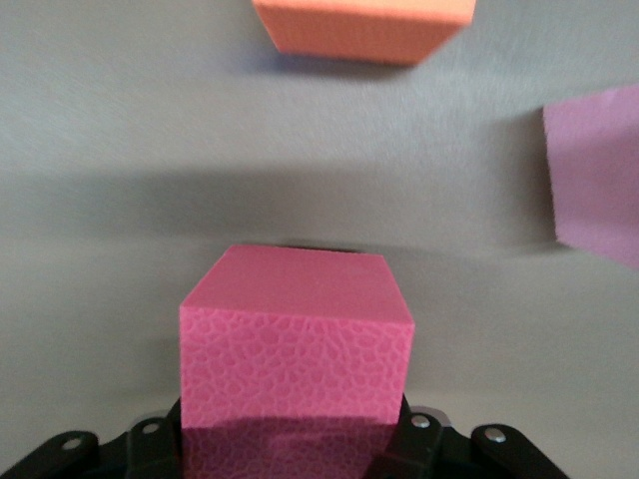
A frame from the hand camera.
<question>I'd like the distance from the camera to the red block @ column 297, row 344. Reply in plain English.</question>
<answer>About 9.6 centimeters from the camera.</answer>
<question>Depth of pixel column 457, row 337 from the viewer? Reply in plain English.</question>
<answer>Pixel column 457, row 337 sits about 18.2 centimeters away.</answer>
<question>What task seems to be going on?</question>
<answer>picking up or placing blocks</answer>
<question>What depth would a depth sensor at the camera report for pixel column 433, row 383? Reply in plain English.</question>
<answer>That's 18.8 centimeters.</answer>
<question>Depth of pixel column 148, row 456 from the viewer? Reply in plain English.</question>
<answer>The camera is 9.5 centimeters from pixel column 148, row 456.</answer>
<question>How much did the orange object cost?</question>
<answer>The photo doesn't show its price, so I can't tell.</answer>
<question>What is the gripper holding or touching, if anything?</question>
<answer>a pink block</answer>
